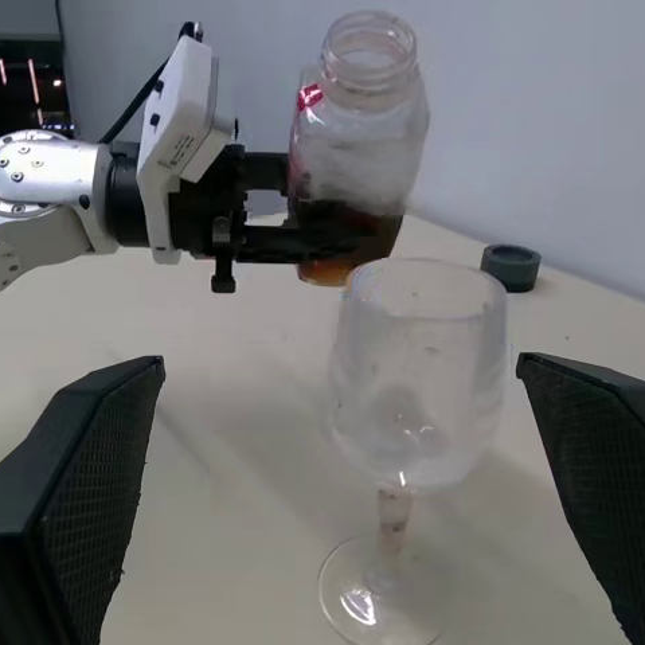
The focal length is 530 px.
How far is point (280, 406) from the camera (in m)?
0.40
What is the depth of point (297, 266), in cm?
28.5
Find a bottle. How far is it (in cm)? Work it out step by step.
Position in the image: (362, 143)
Edges: (291, 137), (419, 160)
Size in the image = sqrt((419 - 291)^2 + (160 - 137)^2) = 130 px
Physical size: about 5.9 cm
Distance = focal length * physical size / size in the image = 530 * 5.9 / 130 = 24.1 cm
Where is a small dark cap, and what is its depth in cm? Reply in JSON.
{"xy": [512, 264], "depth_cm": 53.4}
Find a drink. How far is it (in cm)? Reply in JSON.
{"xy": [374, 234], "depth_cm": 26.7}
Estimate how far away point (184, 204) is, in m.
0.25
